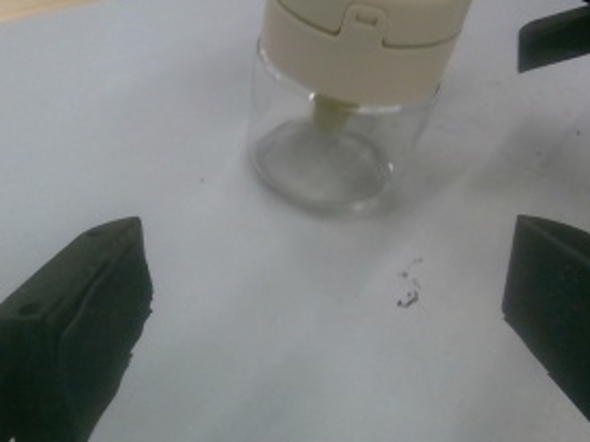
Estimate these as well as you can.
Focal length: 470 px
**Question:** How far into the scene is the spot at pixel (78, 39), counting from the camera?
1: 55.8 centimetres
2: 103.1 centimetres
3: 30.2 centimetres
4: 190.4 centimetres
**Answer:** 3: 30.2 centimetres

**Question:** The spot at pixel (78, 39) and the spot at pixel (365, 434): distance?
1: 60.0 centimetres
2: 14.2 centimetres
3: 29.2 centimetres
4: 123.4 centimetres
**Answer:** 3: 29.2 centimetres

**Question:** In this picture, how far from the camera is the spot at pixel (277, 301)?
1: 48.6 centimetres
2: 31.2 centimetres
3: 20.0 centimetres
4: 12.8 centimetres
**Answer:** 3: 20.0 centimetres

